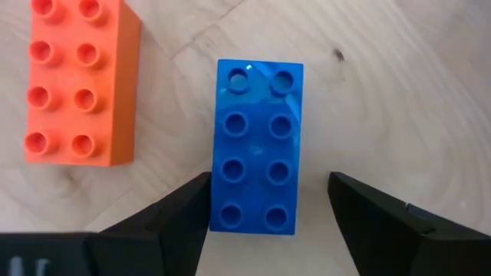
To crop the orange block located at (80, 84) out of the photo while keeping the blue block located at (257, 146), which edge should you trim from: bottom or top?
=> top
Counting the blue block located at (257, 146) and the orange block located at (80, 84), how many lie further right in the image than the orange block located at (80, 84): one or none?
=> one
